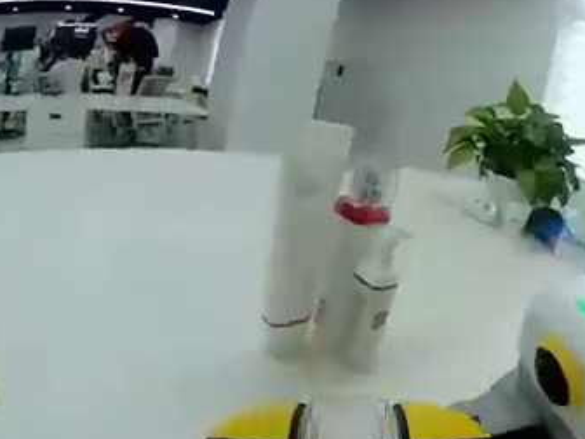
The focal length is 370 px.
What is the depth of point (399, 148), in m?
2.834
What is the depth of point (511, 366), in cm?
33.6
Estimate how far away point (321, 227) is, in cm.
26.2
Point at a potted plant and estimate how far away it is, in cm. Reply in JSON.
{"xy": [517, 141], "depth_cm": 82.8}
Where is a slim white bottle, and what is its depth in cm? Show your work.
Location: (373, 279)
Edge pixels: (352, 292), (393, 302)
Size in the image = sqrt((393 - 352)**2 + (302 - 292)**2) = 42 px
Actual size ~ 3.2 cm
Depth = focal length * actual size / size in the image = 370 * 3.2 / 42 = 28.2 cm
